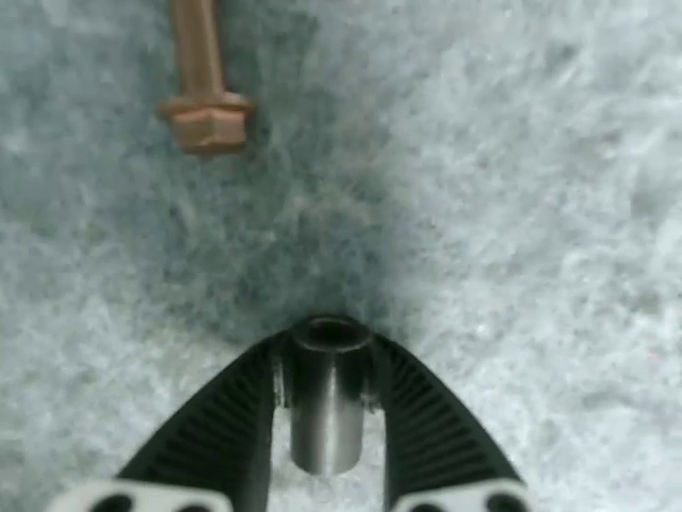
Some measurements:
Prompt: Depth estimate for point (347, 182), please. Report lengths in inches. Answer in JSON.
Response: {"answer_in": 4.6}

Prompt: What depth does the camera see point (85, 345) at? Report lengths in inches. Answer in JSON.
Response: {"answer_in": 4.6}

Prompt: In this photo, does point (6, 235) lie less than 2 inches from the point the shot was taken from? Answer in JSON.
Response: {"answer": false}

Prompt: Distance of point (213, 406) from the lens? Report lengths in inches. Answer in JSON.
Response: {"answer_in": 3.7}

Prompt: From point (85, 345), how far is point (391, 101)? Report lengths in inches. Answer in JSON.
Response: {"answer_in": 3.7}

